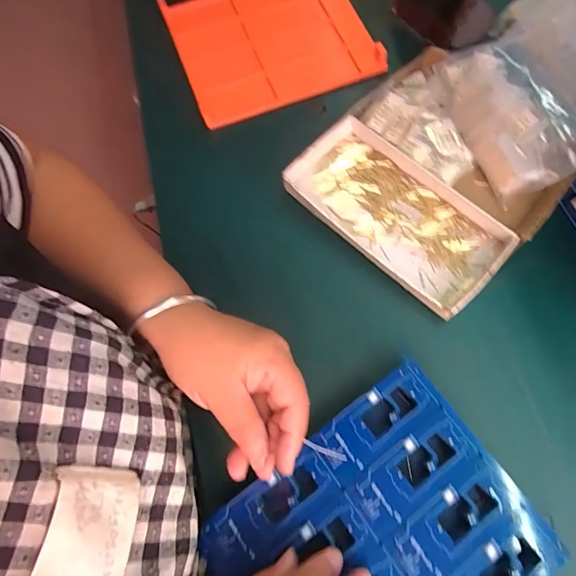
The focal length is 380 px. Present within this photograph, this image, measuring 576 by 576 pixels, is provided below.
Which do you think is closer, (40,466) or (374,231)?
(40,466)

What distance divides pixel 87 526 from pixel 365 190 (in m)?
0.31

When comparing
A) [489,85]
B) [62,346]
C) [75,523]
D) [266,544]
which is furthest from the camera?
[489,85]

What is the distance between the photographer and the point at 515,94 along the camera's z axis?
32.7cm

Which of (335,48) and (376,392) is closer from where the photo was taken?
(376,392)

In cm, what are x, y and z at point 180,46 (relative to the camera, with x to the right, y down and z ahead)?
(-10.7, -25.7, 43.6)

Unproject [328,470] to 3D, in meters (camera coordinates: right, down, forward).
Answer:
(0.032, 0.129, 0.258)

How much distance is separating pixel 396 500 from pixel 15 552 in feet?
0.68

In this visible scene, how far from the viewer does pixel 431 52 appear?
36.5cm

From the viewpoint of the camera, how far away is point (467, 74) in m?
0.34

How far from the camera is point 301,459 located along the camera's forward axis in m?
0.26

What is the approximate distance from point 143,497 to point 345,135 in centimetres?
33.5

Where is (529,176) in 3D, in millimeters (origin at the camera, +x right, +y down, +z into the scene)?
(213, -97, 304)

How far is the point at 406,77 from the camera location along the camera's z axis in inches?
14.76

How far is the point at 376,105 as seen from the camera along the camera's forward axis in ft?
1.18

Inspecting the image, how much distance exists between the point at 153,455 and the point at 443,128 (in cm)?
35.3

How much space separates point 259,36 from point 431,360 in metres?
0.40

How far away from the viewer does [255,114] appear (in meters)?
0.40

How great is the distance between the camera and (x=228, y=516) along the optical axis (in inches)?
10.17

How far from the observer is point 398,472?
25.1cm

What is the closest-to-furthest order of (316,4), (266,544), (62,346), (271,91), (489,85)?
1. (62,346)
2. (266,544)
3. (489,85)
4. (271,91)
5. (316,4)

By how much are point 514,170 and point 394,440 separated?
0.25 m

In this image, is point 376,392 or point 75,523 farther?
point 376,392
